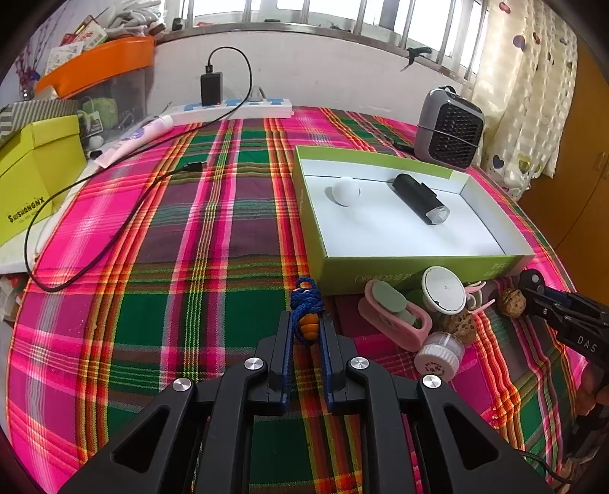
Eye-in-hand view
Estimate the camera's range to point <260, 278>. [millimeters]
149 millimeters
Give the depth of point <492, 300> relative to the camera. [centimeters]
13.7 centimeters
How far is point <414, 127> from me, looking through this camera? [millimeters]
516 millimeters
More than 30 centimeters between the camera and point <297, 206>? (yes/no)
no
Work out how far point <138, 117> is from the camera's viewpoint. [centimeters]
36.7 centimeters
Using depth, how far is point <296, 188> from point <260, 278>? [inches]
3.7 inches
